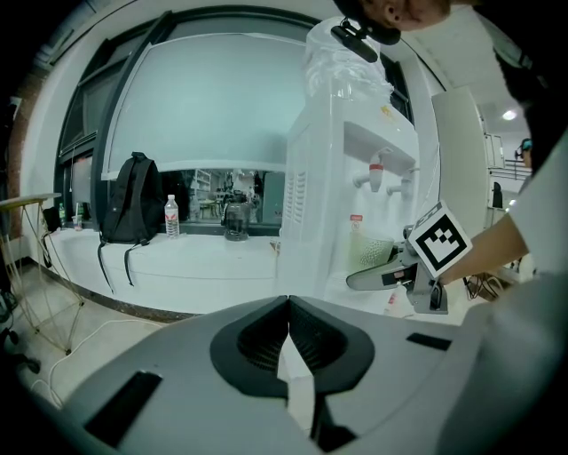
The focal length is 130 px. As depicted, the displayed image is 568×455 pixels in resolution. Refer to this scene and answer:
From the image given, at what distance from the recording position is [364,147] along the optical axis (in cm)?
21.9

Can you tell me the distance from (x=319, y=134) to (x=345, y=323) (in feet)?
0.867

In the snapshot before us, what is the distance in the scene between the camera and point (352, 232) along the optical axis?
0.252 metres

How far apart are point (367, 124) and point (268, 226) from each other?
2.362 feet

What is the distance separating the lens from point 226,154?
0.699 meters

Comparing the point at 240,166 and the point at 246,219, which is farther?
the point at 240,166

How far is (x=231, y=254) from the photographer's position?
1.597ft

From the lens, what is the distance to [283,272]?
1.370 ft

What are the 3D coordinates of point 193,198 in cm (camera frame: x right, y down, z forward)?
(-62.2, -20.0, 79.0)

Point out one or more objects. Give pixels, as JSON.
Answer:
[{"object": "backpack", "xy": [133, 200]}]

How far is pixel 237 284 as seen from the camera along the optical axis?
0.475m

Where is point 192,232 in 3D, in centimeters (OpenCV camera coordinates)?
(-53.5, 2.4, 68.1)

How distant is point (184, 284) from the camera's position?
429 mm

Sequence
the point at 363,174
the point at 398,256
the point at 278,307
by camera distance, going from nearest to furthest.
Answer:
1. the point at 278,307
2. the point at 398,256
3. the point at 363,174

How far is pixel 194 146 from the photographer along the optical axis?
639 mm

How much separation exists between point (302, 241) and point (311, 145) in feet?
0.653

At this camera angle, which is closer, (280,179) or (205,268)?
(205,268)

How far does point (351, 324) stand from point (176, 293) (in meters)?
0.640
